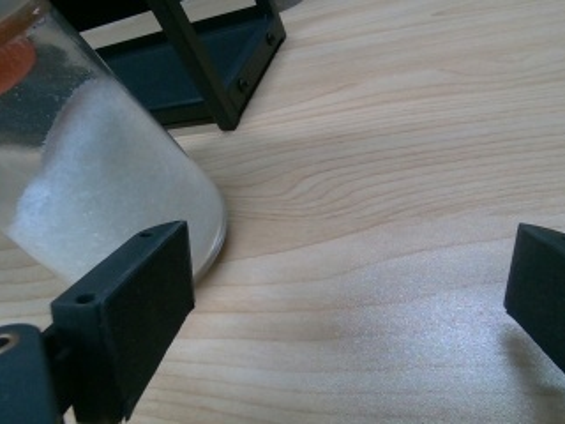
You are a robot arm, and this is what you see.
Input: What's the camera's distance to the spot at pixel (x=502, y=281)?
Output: Approximately 15.2cm.
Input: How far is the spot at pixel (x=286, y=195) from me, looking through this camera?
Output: It's 23.2cm away.
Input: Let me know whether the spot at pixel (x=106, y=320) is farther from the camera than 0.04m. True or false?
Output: True
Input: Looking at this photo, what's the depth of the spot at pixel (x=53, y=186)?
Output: Depth: 15.4cm.
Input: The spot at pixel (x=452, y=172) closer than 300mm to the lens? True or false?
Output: True
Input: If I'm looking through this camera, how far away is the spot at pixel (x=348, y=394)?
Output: Roughly 14.8cm.
